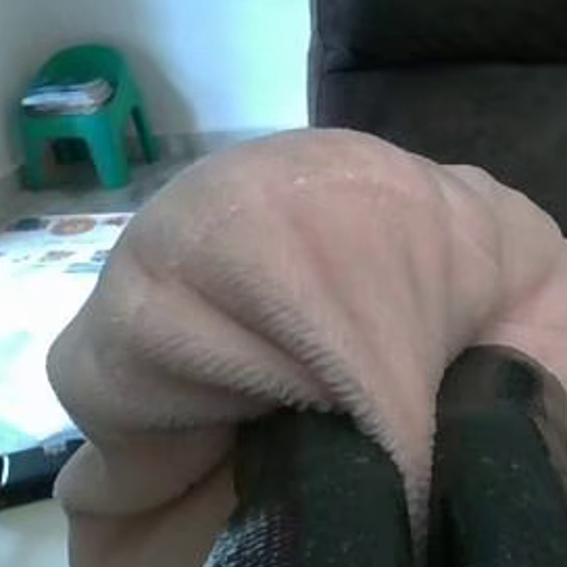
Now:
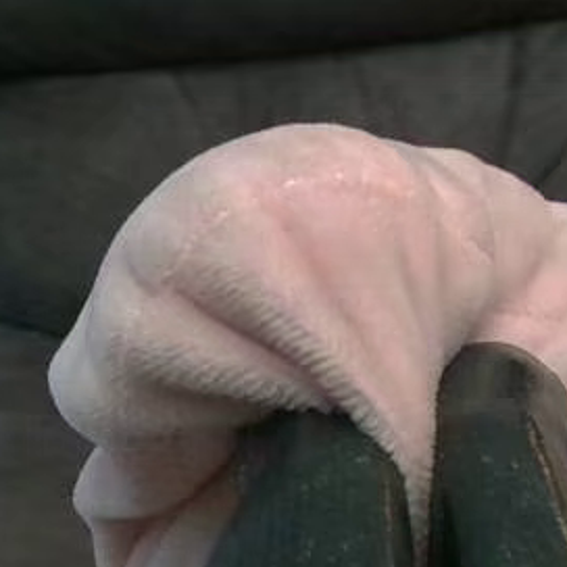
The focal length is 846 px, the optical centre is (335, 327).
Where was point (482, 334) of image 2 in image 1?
moved
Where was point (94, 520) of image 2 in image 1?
on the gripper
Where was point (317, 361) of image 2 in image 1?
moved
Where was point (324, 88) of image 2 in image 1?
out of view
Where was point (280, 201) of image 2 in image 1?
moved
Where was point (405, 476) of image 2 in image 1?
on the gripper
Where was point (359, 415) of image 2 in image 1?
moved
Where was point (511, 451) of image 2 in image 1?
on the gripper
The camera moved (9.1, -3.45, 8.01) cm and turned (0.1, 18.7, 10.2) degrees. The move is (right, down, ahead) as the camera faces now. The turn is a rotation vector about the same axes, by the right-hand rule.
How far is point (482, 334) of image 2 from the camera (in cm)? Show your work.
Same point in image 1: it moved, so can't triangulate
Depth ≈ 10.0 cm
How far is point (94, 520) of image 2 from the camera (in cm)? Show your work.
Same point in image 1: it moves with the camera, so can't triangulate
Depth ≈ 11.4 cm
